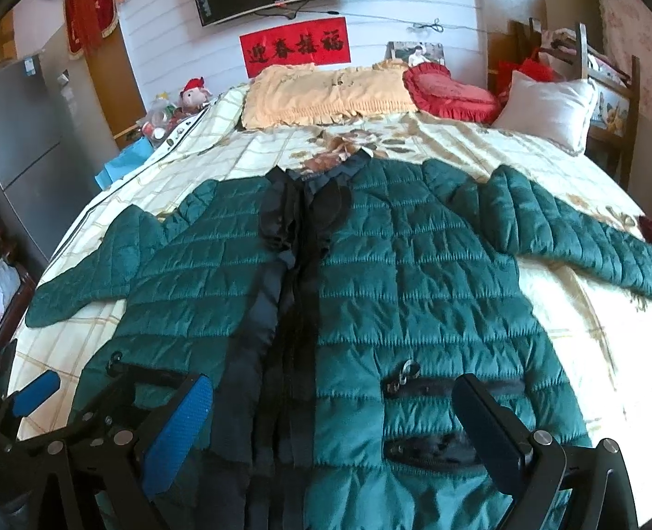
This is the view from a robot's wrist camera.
point [132, 309] observed depth: 28 cm
point [134, 292] vs point [247, 478] closest: Point [247, 478]
farthest of point [489, 108] and point [363, 215]: Point [489, 108]
distance camera to point [97, 206]: 62 cm
